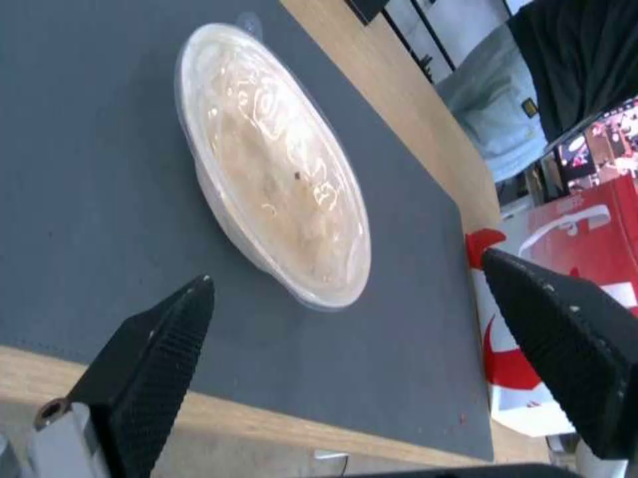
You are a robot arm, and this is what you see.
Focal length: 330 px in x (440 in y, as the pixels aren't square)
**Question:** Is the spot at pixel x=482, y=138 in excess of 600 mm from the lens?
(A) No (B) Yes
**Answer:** (B)

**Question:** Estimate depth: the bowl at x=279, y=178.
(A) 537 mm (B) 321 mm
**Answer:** (B)

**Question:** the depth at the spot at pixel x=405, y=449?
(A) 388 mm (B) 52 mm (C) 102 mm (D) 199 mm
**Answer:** (A)

